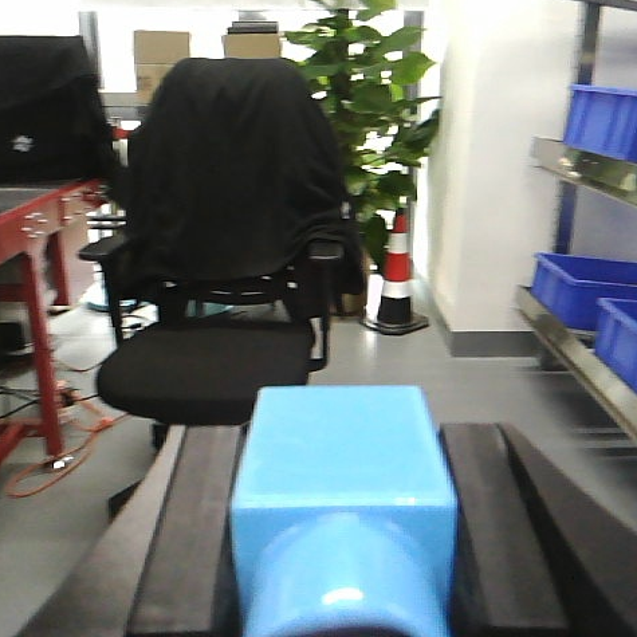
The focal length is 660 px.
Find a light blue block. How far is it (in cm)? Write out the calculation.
Position in the image: (341, 515)
Opposite edges: (231, 511), (457, 511)
Span in the image = 457 − 231 = 226 px
True span ≈ 2.9 cm
Depth = focal length × true span ÷ span in the image = 660 × 2.9 ÷ 226 = 8.5 cm
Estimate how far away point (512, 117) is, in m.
2.277
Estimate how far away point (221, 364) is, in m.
1.569
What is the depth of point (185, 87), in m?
1.747
